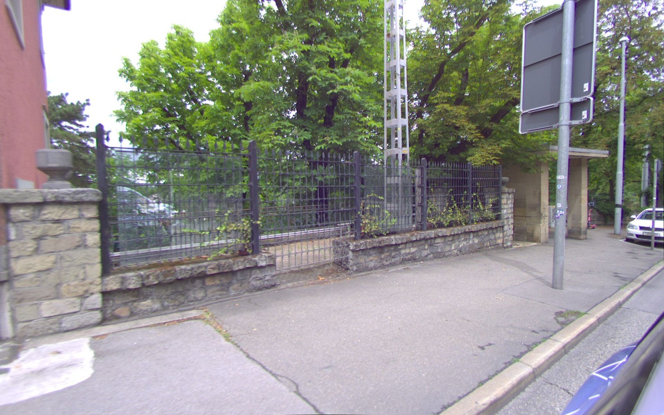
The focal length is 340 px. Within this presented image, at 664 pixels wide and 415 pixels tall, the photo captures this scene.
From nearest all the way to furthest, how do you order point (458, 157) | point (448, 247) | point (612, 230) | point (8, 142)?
point (8, 142)
point (448, 247)
point (458, 157)
point (612, 230)

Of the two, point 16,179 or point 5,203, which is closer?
point 5,203

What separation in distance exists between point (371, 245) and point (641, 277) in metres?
5.46

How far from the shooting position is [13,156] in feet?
11.4

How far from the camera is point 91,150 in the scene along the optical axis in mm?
27512

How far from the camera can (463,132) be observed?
32.8 ft

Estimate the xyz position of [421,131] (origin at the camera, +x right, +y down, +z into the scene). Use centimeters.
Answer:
(322, -237, 1182)

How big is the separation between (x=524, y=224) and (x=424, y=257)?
7.03 metres

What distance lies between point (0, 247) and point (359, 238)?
459 cm

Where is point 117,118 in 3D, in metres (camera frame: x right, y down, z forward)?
(-7.76, -3.03, 12.68)

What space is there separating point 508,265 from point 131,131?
39.5 feet

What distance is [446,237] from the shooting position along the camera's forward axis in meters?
7.92

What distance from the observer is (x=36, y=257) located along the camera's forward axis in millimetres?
3223

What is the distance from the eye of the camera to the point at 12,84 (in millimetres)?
3735

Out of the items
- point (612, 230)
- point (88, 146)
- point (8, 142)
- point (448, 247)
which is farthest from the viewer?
point (88, 146)

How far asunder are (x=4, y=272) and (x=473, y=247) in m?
8.80

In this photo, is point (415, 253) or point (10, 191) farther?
point (415, 253)

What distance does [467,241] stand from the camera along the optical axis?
8.62m

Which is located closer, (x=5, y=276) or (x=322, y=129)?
(x=5, y=276)

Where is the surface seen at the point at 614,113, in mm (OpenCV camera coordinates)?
(16798, -5056, 20117)

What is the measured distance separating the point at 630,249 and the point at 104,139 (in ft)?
46.3

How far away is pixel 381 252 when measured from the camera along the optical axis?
6.52m

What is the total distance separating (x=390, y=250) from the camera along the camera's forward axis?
6651 mm
